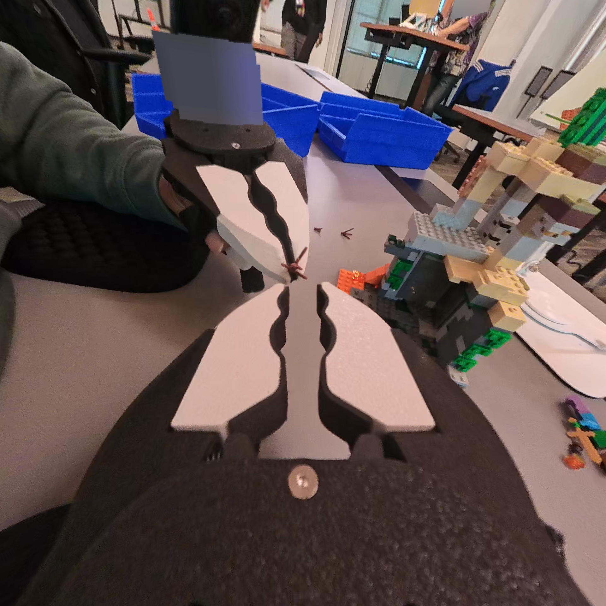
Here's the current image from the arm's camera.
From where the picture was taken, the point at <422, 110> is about 335.6 centimeters away.
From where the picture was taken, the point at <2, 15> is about 75.9 centimeters away.
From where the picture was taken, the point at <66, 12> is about 96.2 centimeters away.
